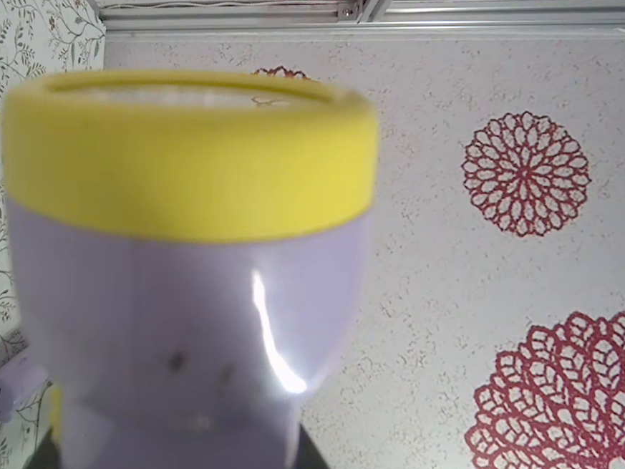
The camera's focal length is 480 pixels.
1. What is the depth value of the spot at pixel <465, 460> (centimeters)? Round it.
78 cm
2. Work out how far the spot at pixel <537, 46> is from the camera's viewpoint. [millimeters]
786 mm
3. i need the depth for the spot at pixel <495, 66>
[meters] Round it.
0.78 m
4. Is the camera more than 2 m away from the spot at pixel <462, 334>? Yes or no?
no
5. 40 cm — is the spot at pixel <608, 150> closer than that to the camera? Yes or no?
no
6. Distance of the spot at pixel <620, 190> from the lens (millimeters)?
796 mm
